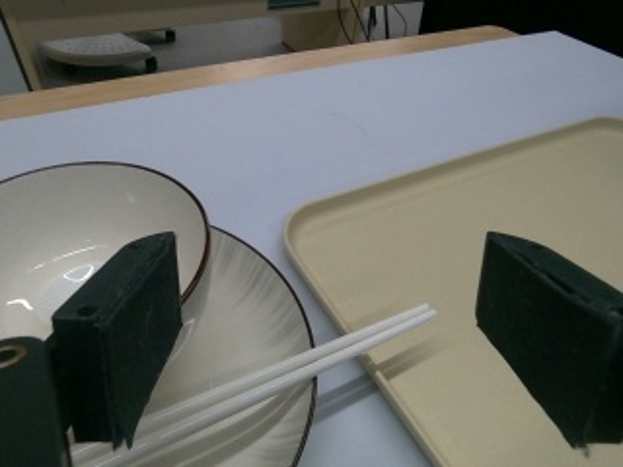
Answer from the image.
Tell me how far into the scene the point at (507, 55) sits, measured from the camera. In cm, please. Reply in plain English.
Looking through the camera, the point at (507, 55) is about 56.4 centimetres away.
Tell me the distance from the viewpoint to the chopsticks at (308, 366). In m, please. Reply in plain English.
The chopsticks at (308, 366) is at a depth of 0.180 metres.
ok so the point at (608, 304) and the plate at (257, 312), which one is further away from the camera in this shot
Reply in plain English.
Looking at the point at (608, 304) and the plate at (257, 312), the one further back is the plate at (257, 312).
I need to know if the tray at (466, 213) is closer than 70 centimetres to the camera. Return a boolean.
True
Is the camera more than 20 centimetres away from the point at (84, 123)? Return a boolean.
True
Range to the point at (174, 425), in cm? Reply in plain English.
The range from the camera to the point at (174, 425) is 16.2 centimetres.
